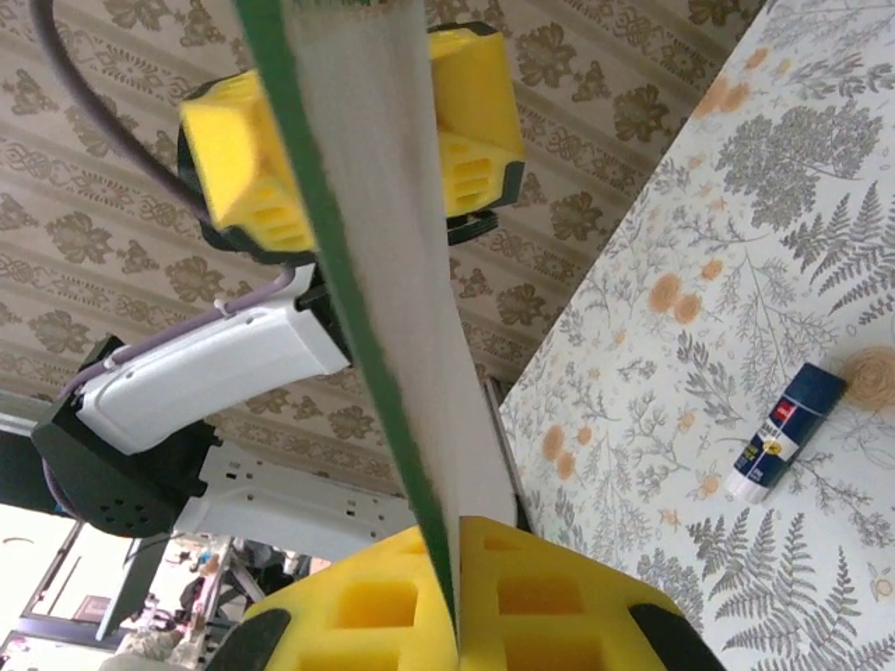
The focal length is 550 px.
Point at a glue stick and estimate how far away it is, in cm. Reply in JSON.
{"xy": [815, 390], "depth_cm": 33.2}
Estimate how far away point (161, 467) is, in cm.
39.6
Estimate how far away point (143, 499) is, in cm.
38.5
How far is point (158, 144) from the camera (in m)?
0.608
